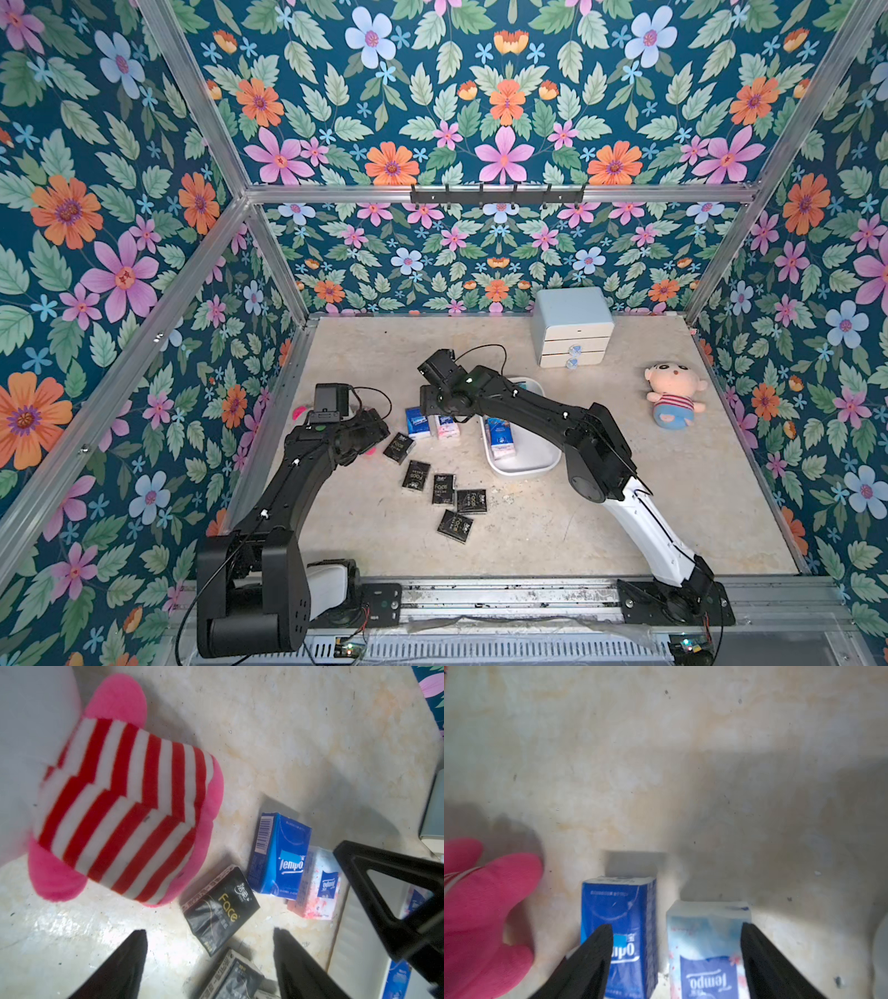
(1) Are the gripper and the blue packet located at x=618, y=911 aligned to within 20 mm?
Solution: No.
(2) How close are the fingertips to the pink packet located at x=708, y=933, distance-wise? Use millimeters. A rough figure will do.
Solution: 26
